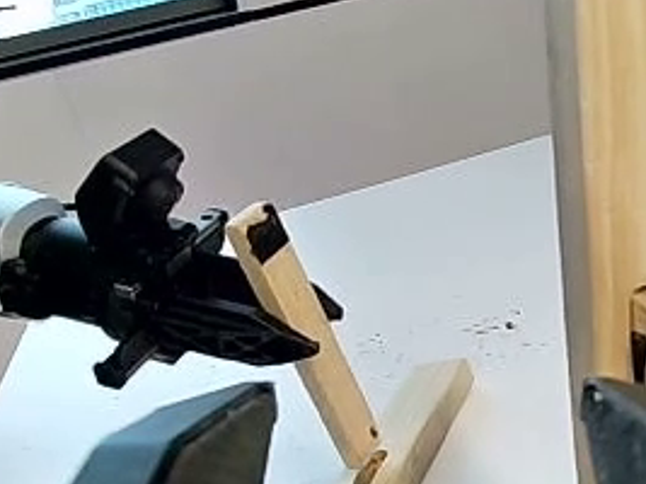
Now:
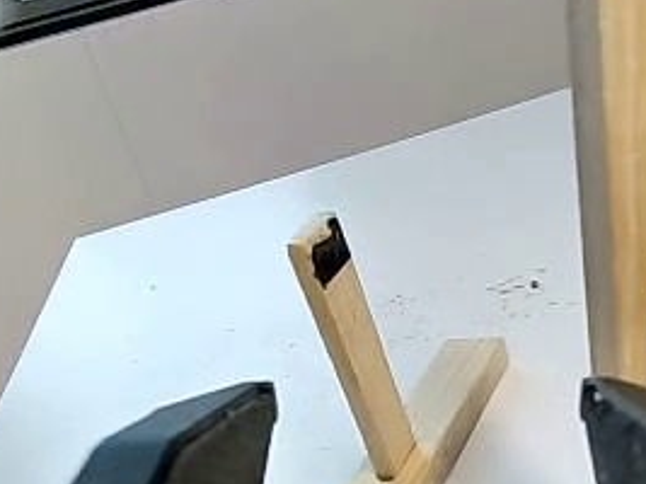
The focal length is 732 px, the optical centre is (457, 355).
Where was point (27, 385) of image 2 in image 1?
[1, 423]
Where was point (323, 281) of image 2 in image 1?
moved
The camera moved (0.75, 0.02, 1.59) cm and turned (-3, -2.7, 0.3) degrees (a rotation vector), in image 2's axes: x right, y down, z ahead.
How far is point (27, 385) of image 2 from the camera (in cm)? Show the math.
Same point in image 1: (1, 423)
Lens distortion: small
Without the rotation = (1, 423) rotated by (3, 2.7, -0.3) degrees = (49, 385)
Shift in x = 49 - 27 = 22 px
Pixels from centre = 49 - 457 = -408 px
Depth = (focal length × move right - pixels from centre × move ahead) / shift = (732 × 0.75 - (-408) × 1.59) / 22 = (549 - (-648.72)) / 22 = 1197.72 / 22 = 54.4 cm
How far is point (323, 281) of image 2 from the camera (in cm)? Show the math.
Same point in image 1: it moved, so can't triangulate
Estimated depth ≈ 26.2 cm
